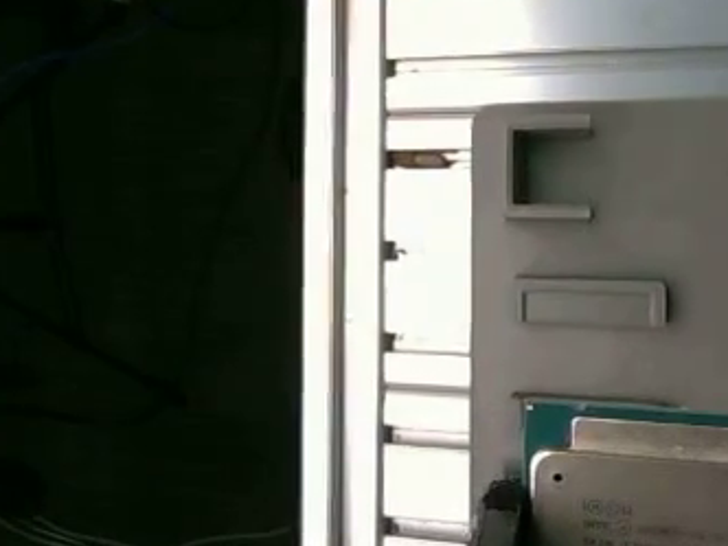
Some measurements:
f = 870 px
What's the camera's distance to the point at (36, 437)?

1.33 m

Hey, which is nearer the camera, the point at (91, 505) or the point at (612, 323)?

The point at (612, 323)

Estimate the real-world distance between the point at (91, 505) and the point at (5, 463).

0.16 m

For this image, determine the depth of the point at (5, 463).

1.35 m

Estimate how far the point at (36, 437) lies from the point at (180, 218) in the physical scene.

0.42 m

